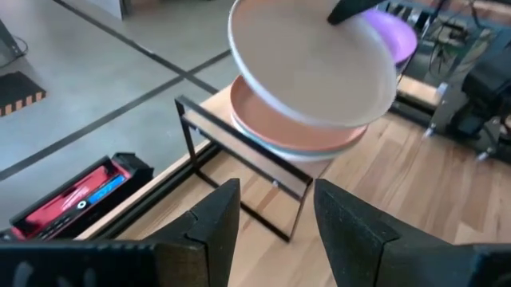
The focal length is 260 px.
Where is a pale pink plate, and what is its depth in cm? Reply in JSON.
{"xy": [286, 134], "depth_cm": 32.1}
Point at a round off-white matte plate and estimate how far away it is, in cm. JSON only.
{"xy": [316, 66], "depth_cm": 27.7}
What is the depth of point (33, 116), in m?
1.790
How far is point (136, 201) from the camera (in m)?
0.411
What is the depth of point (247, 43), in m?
0.243
